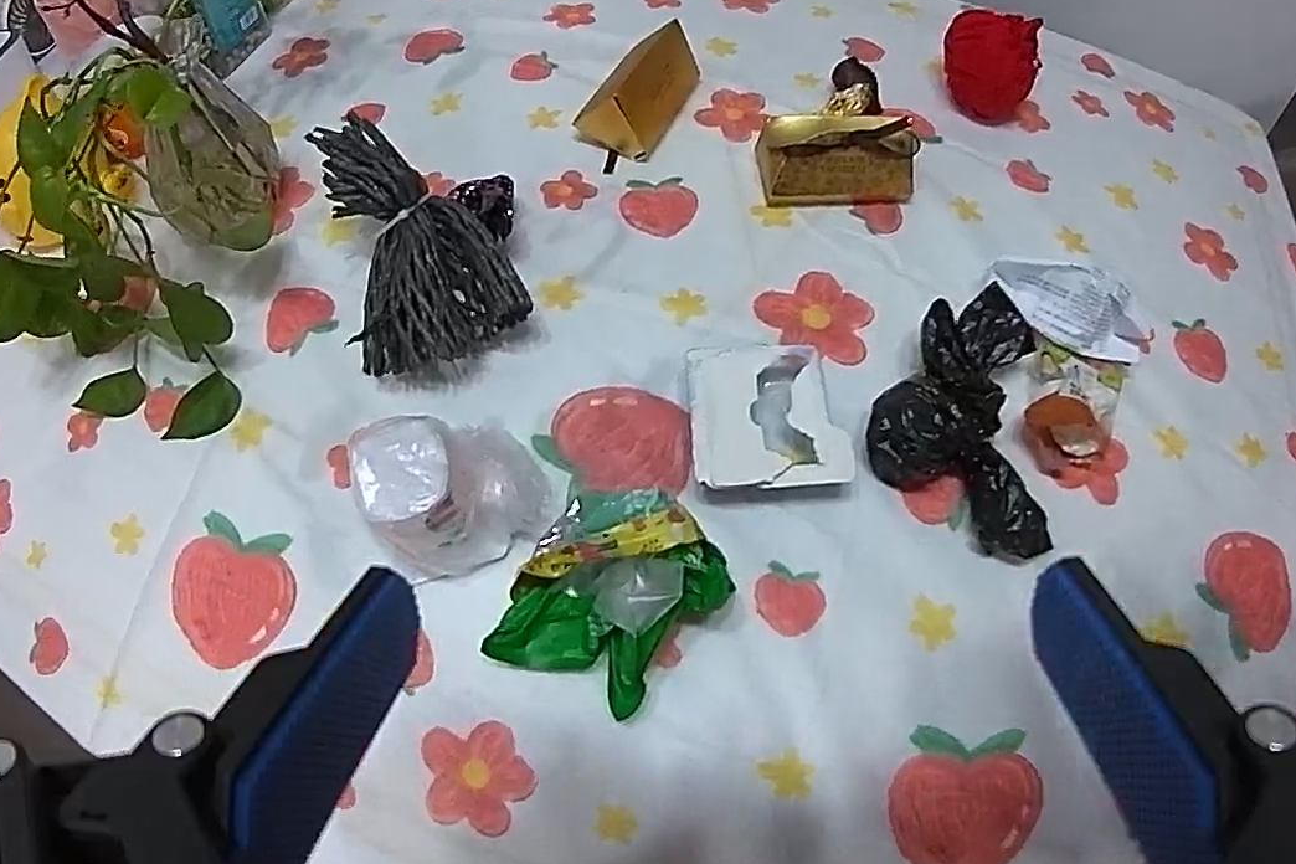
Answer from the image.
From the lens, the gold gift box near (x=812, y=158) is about 0.467 m away.
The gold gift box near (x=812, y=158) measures 0.057 m across.
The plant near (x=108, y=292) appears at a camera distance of 0.344 m.
